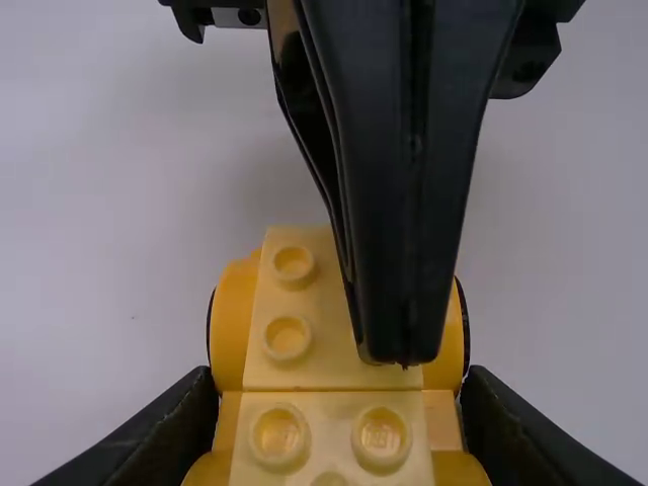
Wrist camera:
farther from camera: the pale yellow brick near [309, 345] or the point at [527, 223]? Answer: Farther: the point at [527, 223]
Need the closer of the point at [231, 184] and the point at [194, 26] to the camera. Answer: The point at [194, 26], by the look of it.
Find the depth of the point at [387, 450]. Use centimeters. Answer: Estimated at 6.3 cm.
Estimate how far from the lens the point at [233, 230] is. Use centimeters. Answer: I'd estimate 14.2 cm.
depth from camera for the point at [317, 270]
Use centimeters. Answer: Estimated at 8.2 cm.
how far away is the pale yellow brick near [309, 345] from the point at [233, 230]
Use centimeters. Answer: Roughly 8.1 cm in a straight line.
